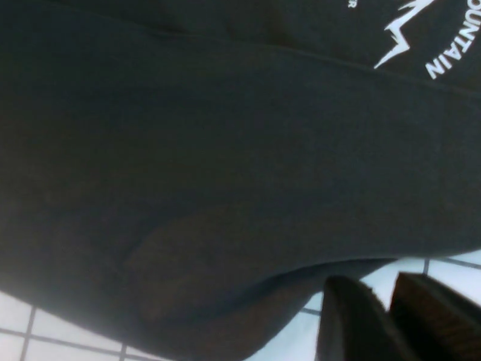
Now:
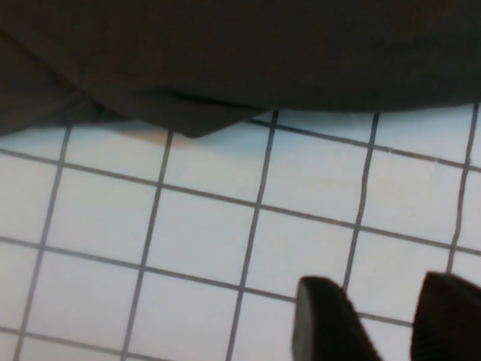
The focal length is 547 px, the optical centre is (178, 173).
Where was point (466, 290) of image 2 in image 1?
on the gripper
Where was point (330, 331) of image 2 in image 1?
on the gripper
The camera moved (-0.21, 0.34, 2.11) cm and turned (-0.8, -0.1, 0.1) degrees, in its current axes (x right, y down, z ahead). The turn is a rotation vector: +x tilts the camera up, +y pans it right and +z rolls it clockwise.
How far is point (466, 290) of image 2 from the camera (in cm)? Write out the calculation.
Same point in image 1: it moves with the camera, so can't triangulate
Estimated depth ≈ 9.9 cm
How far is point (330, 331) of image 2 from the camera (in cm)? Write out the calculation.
Same point in image 1: it moves with the camera, so can't triangulate
Estimated depth ≈ 8.8 cm
